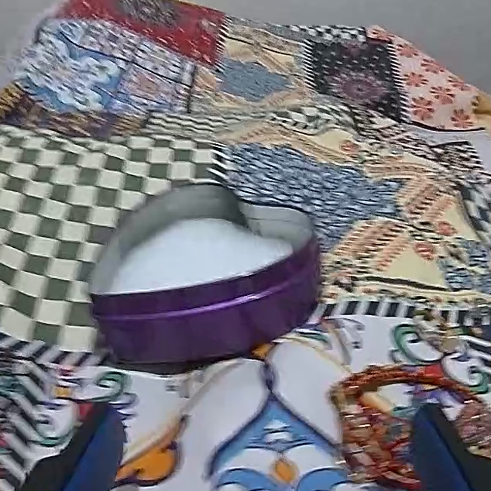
To fit around the purple heart-shaped box, the fingers should spread 95 mm.
The photo places the purple heart-shaped box at a depth of 181 mm.
